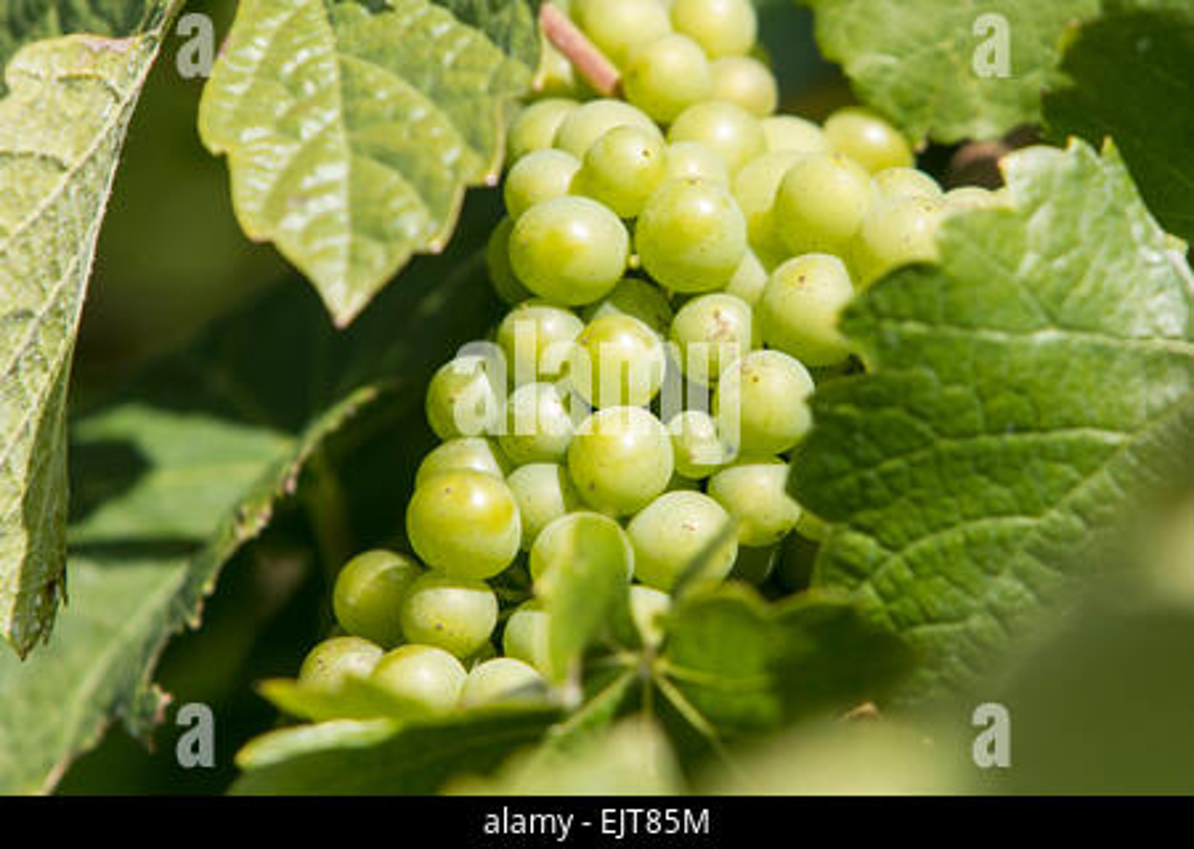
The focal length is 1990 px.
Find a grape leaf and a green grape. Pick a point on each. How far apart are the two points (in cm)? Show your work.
Grape leaf: pixel (386, 754), depth ≈ 21.3 cm
Green grape: pixel (569, 250), depth ≈ 24.3 cm
Gap across the image ≈ 6.0 cm
Depth gap = 24.3 − 21.3 = 3.0 cm
Total distance = √(gap across the image² + depth gap²) = √(6.0² + 3.0²) = 6.7 cm
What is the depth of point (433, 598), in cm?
23.3
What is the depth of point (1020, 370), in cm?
22.6
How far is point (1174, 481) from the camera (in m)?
0.23
